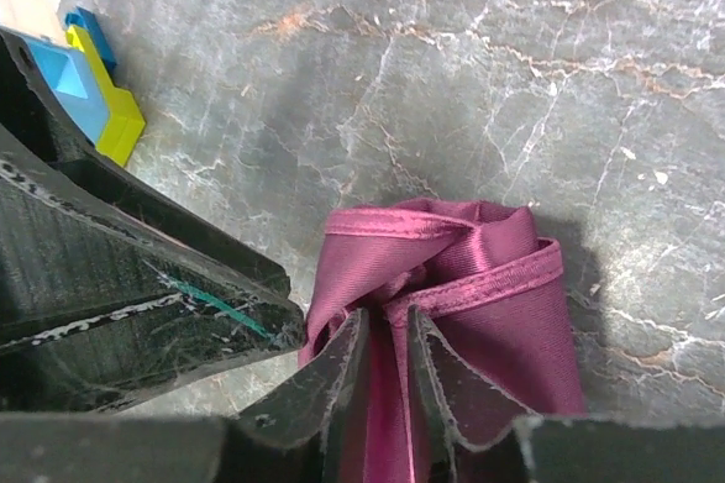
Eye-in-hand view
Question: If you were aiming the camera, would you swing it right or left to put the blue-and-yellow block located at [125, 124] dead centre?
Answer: Left.

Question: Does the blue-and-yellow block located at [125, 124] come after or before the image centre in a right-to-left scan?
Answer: After.

